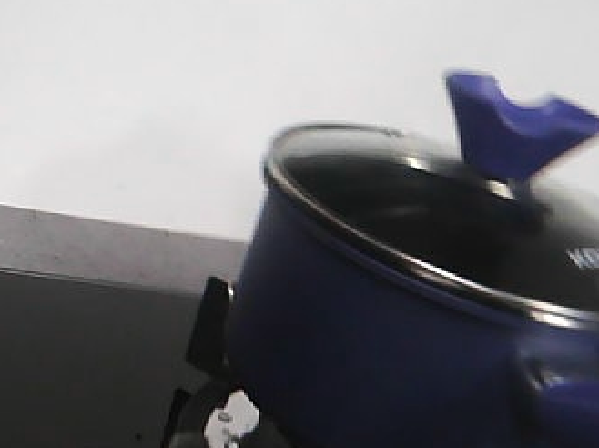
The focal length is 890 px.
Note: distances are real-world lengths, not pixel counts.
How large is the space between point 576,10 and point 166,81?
28.1 centimetres

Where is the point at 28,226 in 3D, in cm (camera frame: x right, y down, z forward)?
(-16.9, 0.2, 54.8)

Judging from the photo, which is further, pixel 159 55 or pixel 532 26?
pixel 532 26

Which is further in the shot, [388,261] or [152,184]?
[152,184]

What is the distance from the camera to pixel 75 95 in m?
0.547

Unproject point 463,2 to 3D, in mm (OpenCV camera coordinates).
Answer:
(106, -144, 601)

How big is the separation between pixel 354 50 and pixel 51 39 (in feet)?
0.630

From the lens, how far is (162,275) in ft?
1.779

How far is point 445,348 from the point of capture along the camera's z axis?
0.933ft

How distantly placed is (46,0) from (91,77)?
2.06 inches

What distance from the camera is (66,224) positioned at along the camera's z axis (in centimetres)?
56.7

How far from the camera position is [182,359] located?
0.466 metres

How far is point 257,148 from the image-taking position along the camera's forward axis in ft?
1.962

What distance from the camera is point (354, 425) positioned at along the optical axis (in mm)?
308

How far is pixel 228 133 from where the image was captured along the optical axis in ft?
1.928

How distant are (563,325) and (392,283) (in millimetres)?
52

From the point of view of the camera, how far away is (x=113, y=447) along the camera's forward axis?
38.7 centimetres

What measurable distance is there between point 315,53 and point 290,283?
293 millimetres

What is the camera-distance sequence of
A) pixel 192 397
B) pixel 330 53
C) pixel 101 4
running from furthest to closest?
pixel 330 53
pixel 101 4
pixel 192 397

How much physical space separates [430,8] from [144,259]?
0.808 feet

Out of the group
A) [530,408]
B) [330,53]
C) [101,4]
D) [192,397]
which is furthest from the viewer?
[330,53]

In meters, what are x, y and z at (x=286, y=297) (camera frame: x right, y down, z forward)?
(-0.005, 0.026, 0.322)

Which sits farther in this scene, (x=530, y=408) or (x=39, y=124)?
(x=39, y=124)
